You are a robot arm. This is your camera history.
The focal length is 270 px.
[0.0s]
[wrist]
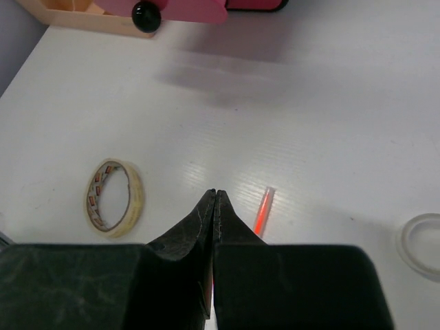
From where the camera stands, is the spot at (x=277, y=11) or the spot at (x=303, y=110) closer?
the spot at (x=303, y=110)

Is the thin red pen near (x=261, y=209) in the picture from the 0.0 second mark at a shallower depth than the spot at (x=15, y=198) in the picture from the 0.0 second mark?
yep

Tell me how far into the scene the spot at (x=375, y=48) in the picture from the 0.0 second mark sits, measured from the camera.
31.5 cm

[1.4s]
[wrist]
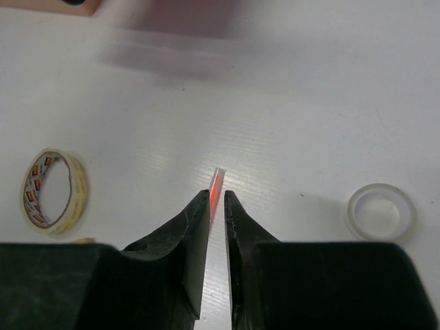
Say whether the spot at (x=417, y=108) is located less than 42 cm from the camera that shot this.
yep

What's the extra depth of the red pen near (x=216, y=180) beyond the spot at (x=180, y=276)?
21.0 cm

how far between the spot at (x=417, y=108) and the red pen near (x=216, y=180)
20.4 cm

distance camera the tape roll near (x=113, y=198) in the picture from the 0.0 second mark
35.7 cm

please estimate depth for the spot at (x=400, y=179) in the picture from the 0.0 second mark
25.7 cm

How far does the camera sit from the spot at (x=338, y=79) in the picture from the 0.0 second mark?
31.6 cm

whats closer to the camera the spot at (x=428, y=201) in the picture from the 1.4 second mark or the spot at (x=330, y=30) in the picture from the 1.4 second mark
the spot at (x=428, y=201) in the picture from the 1.4 second mark

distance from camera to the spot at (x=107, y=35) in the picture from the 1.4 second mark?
38.9 cm

